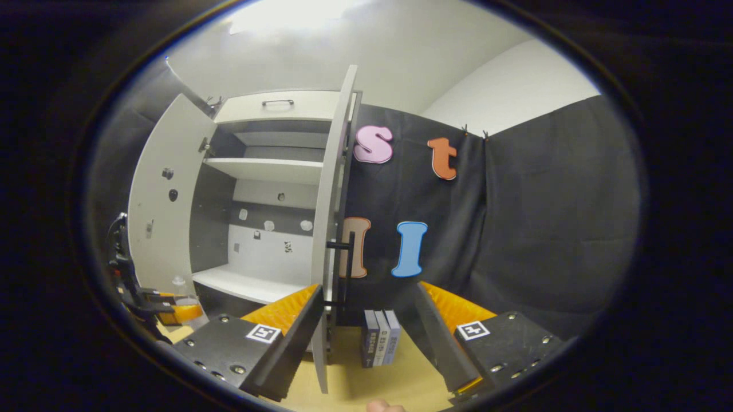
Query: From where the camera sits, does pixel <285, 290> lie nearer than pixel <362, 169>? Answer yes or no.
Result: yes
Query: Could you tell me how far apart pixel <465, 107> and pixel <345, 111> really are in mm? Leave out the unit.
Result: 1502
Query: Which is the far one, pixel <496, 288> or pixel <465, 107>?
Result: pixel <465, 107>
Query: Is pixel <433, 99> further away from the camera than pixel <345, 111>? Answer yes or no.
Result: yes
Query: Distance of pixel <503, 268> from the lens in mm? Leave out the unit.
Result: 641
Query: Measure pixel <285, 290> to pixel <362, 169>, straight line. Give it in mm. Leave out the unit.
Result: 634
